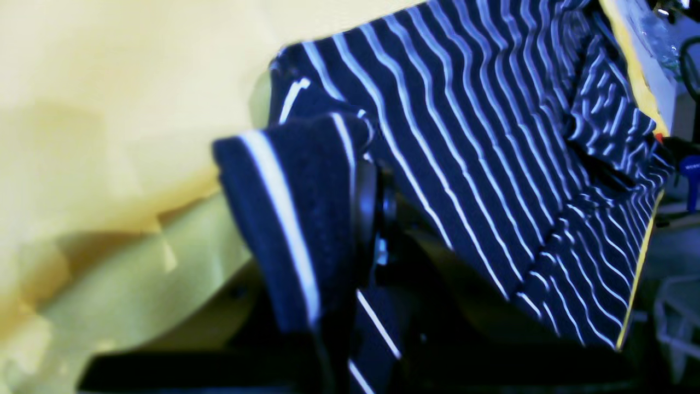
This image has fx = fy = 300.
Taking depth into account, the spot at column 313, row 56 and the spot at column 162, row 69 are 7.8 cm apart.
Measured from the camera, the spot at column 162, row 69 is 12.4 cm away.
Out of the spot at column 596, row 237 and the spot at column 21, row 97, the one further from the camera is the spot at column 596, row 237.
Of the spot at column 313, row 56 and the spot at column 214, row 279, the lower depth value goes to the spot at column 214, row 279.
